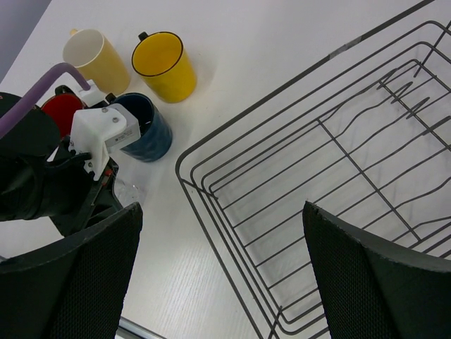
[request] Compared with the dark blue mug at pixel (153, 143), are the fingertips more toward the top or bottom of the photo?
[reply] bottom
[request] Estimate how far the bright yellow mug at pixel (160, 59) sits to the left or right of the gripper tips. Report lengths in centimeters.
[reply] left 10.8 cm
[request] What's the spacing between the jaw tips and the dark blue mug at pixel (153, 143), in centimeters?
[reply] about 29.9 cm
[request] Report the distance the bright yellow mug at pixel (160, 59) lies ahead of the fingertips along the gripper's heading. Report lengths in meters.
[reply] about 0.382 m
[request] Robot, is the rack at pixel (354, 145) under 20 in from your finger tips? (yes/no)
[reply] yes
